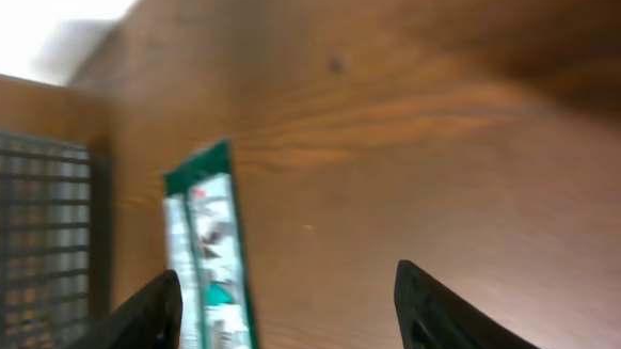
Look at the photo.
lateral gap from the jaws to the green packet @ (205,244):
Left by 8.2 centimeters.
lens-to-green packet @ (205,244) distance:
37.6 centimeters.
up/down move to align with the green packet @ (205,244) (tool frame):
Down by 16.1 centimeters.
